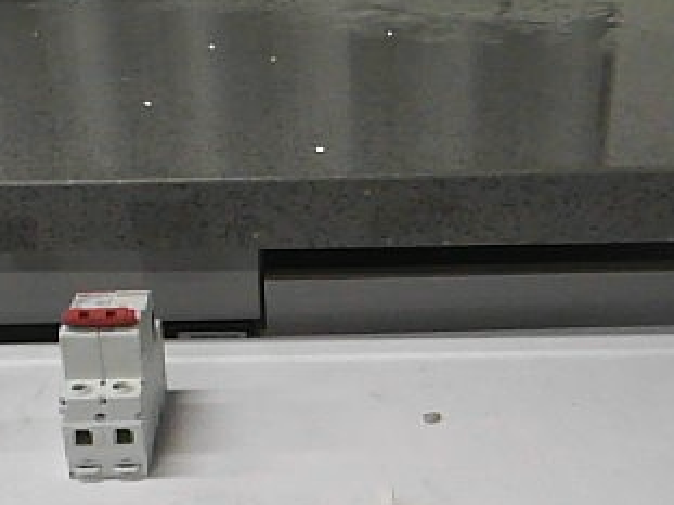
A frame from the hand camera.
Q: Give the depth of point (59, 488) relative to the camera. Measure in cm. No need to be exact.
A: 46
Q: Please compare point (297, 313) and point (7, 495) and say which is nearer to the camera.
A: point (7, 495)
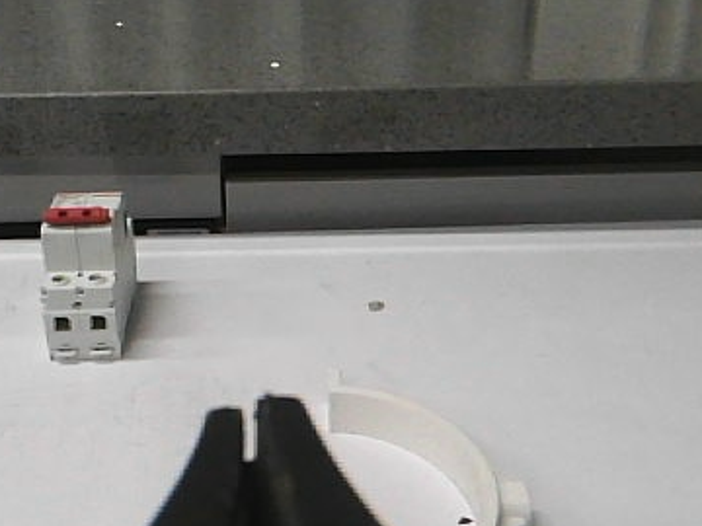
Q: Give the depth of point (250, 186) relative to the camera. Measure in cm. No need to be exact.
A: 58
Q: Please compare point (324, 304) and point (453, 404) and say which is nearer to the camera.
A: point (453, 404)
